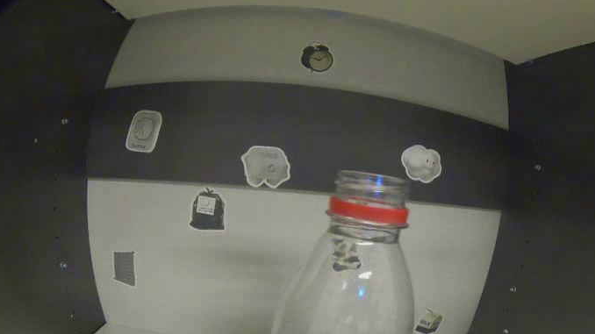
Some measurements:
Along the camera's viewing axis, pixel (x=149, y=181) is 24 cm out.
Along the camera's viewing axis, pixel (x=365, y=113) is 25 cm out.
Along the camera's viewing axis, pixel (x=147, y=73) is 25 cm out.
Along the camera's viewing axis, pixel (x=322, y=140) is 25 cm out.
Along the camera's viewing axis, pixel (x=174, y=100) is 24 cm out.
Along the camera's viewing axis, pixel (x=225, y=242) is 24 cm out.
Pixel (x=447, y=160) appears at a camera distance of 25 cm.
